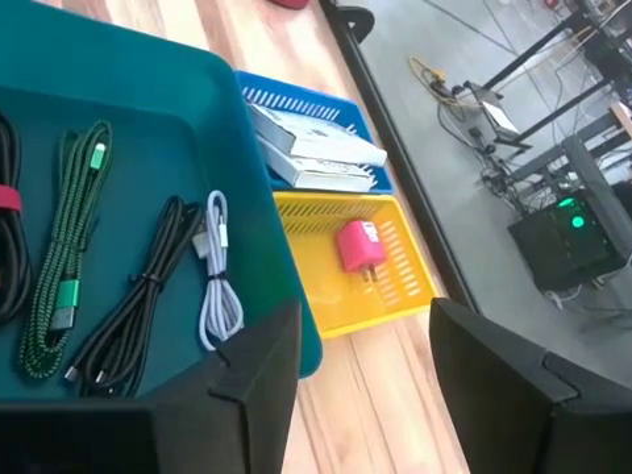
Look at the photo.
What's farther from the viewpoint: point (503, 183) or point (248, 252)?
A) point (248, 252)
B) point (503, 183)
B
What's farther from the viewpoint: point (408, 105) or point (144, 174)?
A) point (408, 105)
B) point (144, 174)
A
What's farther from the viewpoint: point (15, 391) or point (527, 90)?
A) point (15, 391)
B) point (527, 90)
B
